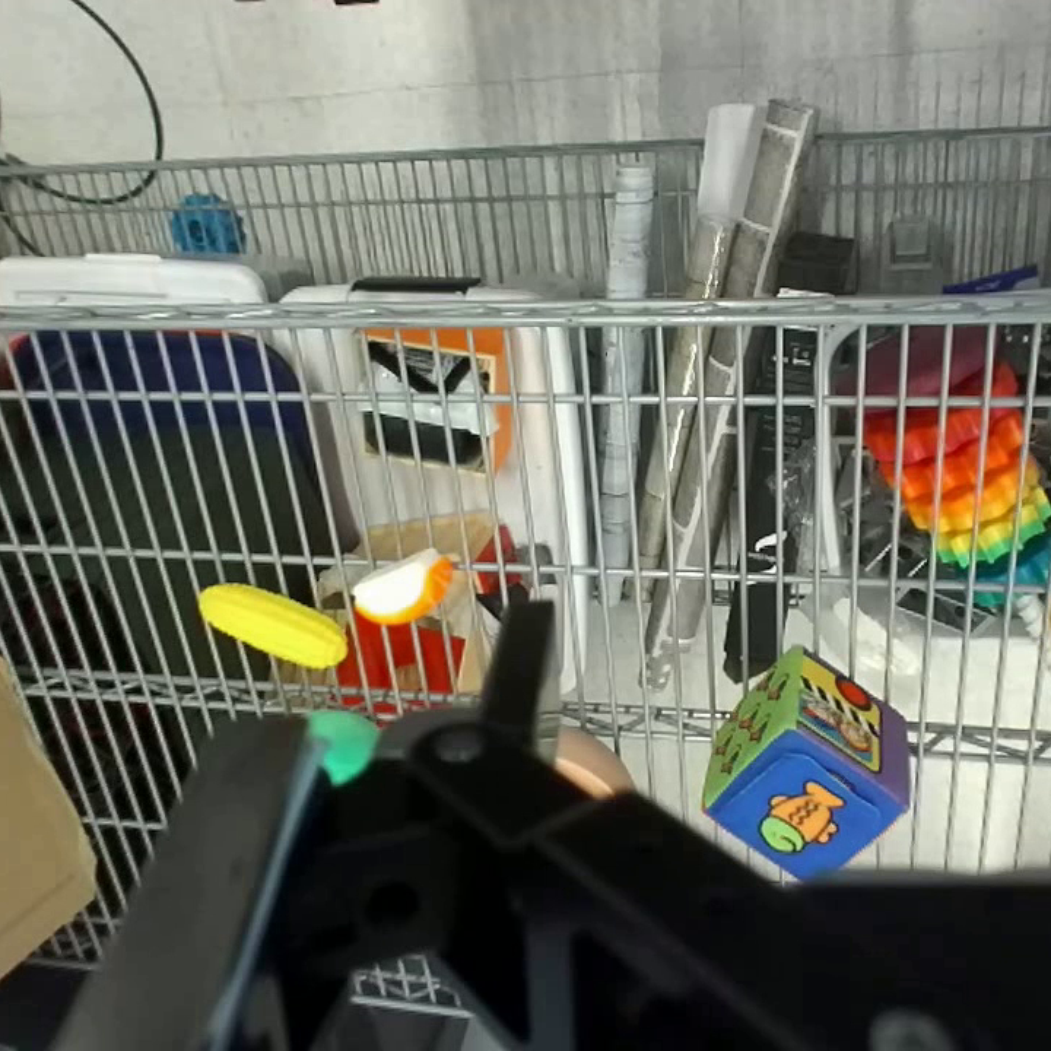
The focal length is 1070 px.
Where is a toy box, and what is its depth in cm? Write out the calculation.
Position in the image: (809, 768)
Endpoints: (731, 714), (888, 823)
Size in the image = √((888 - 731)² + (823 - 714)²) = 191 px
Physical size ≈ 9.7 cm
Distance from the camera = focal length × physical size / size in the image = 1070 × 9.7 / 191 = 54.3 cm
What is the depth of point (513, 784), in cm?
11.1
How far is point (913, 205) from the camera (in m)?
1.129
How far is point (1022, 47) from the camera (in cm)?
106.1
